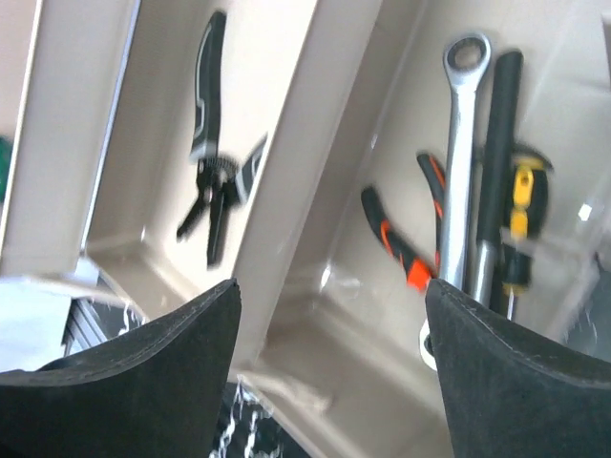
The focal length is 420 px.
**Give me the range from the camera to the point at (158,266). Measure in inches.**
Approx. 13.0 inches

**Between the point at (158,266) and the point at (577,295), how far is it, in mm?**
Approx. 282 millimeters

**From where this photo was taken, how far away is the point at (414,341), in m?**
Approx. 0.321 meters

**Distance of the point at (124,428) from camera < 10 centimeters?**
Yes

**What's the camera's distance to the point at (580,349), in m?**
Approx. 0.246 meters

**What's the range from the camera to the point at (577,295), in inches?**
Approx. 6.3 inches

